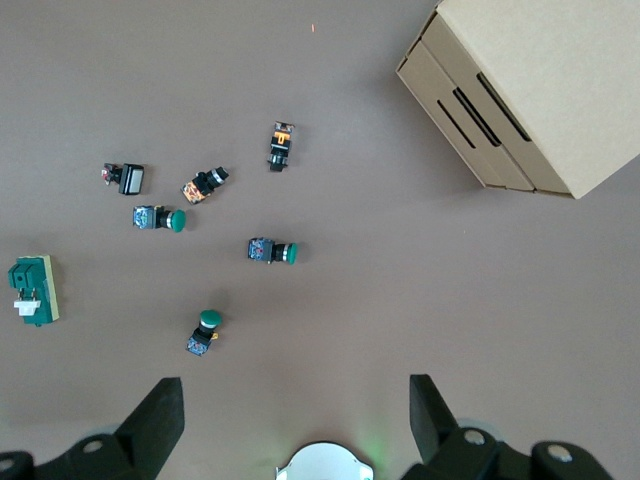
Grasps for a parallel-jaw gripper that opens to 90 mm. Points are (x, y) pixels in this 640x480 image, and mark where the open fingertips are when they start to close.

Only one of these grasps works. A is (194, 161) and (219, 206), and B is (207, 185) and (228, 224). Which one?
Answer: A

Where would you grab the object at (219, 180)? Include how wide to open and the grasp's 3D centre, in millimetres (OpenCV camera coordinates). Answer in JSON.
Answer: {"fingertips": [[197, 169], [218, 195]], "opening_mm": 56, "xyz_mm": [-192, -99, 650]}

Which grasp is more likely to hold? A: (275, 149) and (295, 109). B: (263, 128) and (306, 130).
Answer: B

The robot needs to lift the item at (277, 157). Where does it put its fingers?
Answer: [[266, 146], [296, 151]]

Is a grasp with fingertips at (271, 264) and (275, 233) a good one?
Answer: Yes

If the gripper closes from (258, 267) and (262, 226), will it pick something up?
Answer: Yes

